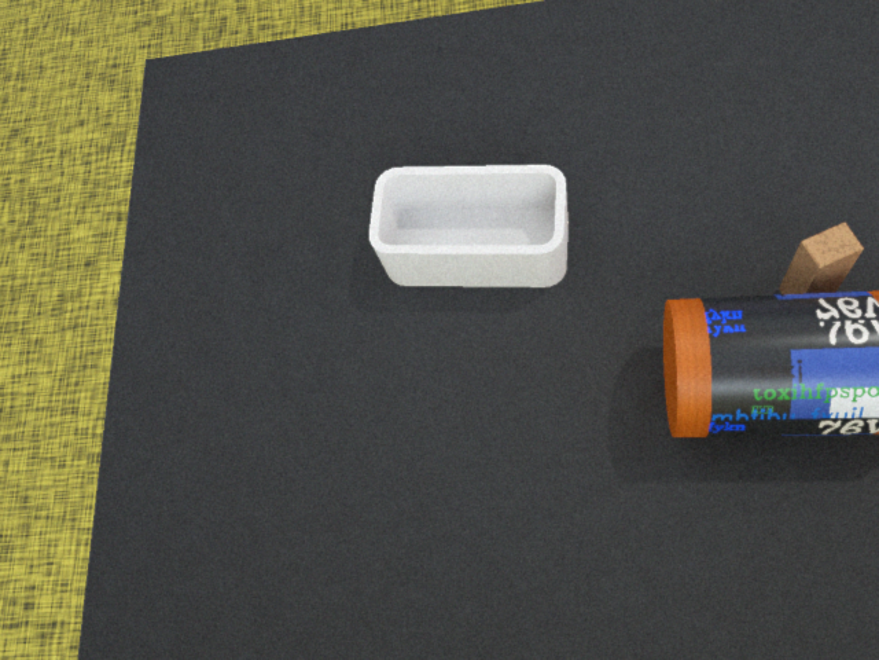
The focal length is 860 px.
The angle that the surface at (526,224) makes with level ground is 0°.
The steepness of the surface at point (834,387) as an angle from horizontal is 36°.
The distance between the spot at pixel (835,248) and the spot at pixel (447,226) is 21.0 centimeters.
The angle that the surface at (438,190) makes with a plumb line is 0°.
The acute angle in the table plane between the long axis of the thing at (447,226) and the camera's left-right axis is 5°.
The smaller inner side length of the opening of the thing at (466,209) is 4.4 centimeters.
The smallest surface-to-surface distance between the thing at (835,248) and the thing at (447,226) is 11.4 centimeters.
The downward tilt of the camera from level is 67°.
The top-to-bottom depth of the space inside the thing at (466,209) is 3.8 centimeters.
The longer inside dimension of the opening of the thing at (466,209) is 9.6 centimeters.
